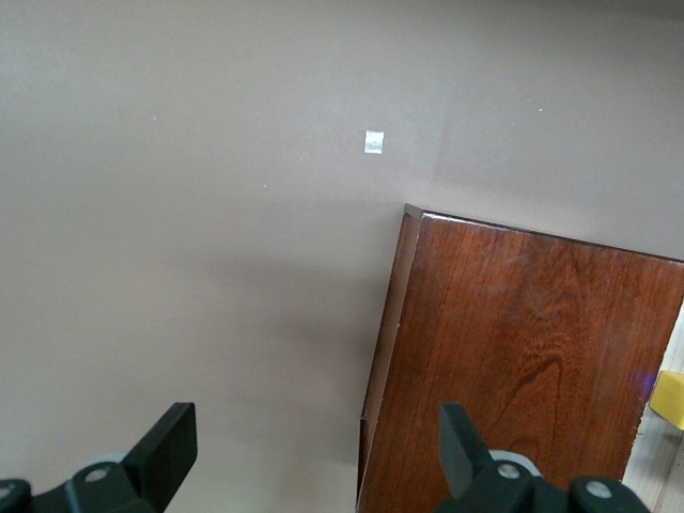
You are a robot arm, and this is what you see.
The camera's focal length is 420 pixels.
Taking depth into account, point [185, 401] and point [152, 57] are 516mm apart.
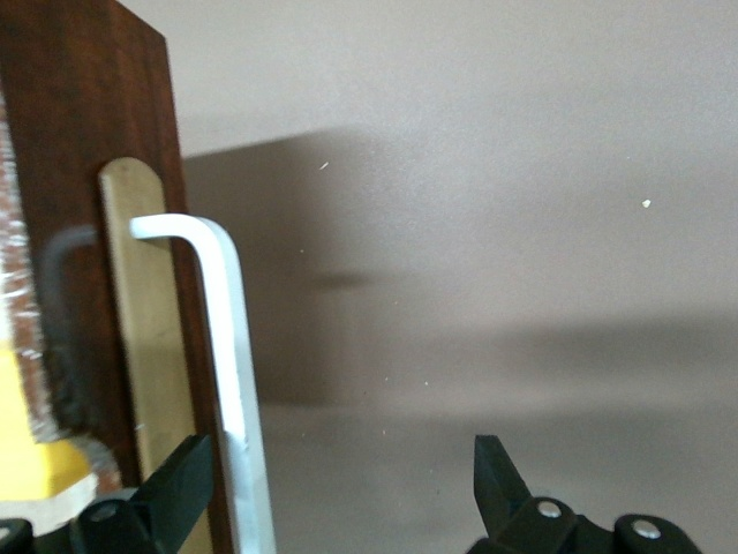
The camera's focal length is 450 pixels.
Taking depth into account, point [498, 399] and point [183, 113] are 279mm apart.
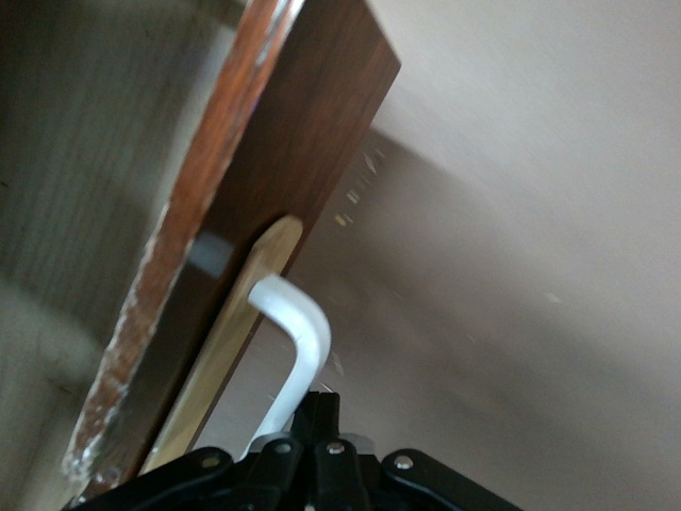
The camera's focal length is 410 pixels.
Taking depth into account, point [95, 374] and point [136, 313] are 112mm apart.
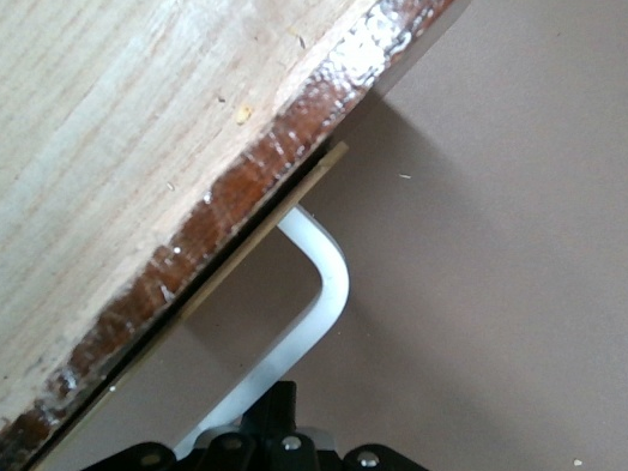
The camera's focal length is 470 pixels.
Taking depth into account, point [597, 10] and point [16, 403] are 298mm apart.
